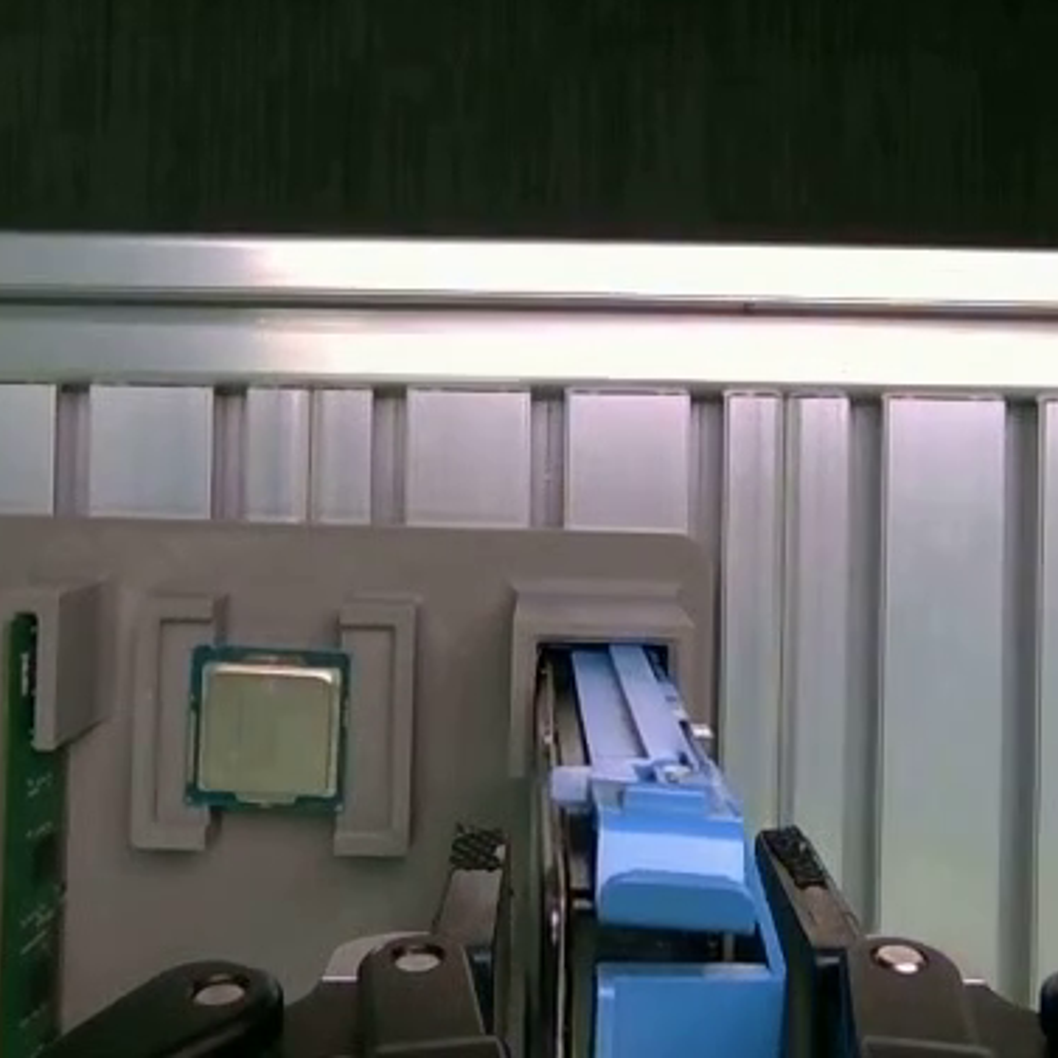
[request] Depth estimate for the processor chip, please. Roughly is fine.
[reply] 25cm
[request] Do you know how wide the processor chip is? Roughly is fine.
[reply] 3cm
